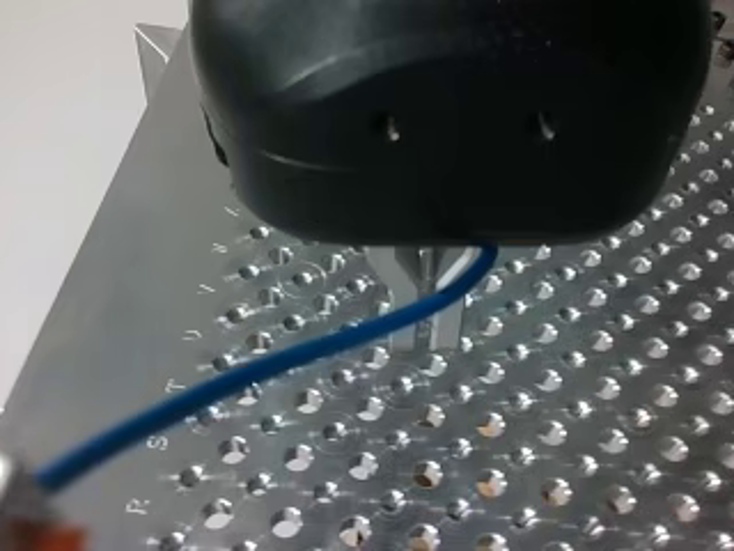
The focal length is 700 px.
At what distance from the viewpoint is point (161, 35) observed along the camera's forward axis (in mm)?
374

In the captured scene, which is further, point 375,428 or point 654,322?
point 654,322

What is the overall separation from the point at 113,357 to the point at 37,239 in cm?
6.7

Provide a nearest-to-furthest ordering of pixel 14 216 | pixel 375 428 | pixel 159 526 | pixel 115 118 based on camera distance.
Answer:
pixel 159 526
pixel 375 428
pixel 14 216
pixel 115 118

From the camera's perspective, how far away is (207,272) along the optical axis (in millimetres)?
257

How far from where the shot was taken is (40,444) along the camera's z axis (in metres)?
0.210

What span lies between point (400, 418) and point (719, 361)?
121 millimetres

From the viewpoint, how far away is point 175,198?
0.913 feet

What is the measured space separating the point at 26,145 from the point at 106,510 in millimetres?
175

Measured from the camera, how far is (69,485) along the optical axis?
0.663ft

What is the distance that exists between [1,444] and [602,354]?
0.652 feet

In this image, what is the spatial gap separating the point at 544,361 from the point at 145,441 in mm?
136

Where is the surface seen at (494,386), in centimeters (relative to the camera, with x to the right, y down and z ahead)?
(4.3, 3.8, 23.6)

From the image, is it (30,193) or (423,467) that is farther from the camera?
(30,193)

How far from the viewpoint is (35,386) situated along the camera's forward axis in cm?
22.2

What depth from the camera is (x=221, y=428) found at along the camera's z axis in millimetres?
218

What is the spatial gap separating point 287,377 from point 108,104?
0.581 feet

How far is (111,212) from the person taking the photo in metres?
0.271

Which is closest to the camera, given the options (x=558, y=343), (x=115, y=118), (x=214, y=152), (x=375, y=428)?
(x=375, y=428)

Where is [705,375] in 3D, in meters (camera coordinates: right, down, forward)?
(0.120, 0.036, 0.246)

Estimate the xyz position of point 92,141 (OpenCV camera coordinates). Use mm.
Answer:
(-120, -59, 309)

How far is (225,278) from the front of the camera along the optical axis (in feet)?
0.837

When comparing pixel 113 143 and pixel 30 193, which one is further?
pixel 113 143
